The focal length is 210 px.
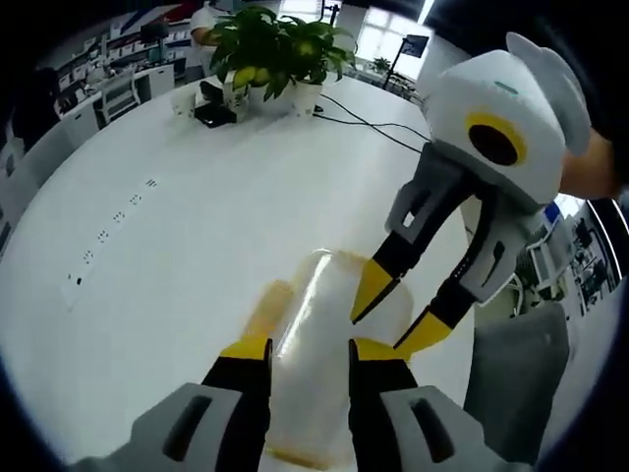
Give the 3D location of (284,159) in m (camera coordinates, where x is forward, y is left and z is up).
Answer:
(0.362, 0.049, 0.156)

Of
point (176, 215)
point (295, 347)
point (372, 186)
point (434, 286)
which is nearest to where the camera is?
point (295, 347)

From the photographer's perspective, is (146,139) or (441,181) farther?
(146,139)

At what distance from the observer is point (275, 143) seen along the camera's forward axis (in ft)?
1.286

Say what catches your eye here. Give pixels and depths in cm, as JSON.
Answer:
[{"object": "container", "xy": [319, 369], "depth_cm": 18.5}]

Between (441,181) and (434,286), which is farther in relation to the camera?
(434,286)

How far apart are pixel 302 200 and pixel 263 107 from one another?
0.345 metres

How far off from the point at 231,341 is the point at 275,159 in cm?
30.8

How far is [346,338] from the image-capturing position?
208mm

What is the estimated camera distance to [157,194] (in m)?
0.261

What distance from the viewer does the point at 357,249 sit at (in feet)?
0.915

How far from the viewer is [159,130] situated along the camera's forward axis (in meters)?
0.371

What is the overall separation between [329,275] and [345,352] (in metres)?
0.093

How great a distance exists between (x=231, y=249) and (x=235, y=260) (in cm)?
1.6

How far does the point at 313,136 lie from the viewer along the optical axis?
1.444 ft

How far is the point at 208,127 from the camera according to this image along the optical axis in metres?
0.396

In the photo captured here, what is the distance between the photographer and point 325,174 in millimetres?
360

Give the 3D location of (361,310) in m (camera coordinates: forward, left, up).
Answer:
(0.134, -0.034, -0.045)
